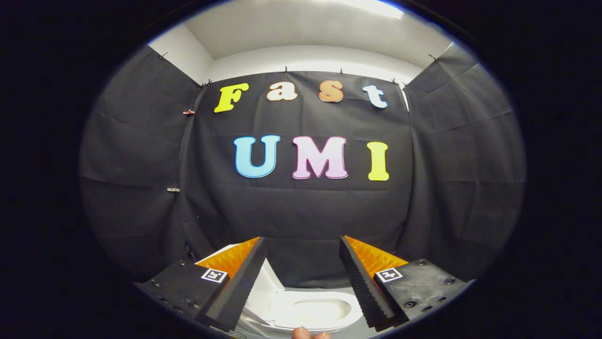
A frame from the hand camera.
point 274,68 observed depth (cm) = 110.8
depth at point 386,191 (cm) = 96.2
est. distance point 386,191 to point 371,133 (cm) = 49.1
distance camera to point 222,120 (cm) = 102.1
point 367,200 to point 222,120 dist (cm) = 129.6
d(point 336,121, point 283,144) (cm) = 42.4
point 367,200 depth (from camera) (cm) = 96.0
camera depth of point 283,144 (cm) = 101.2
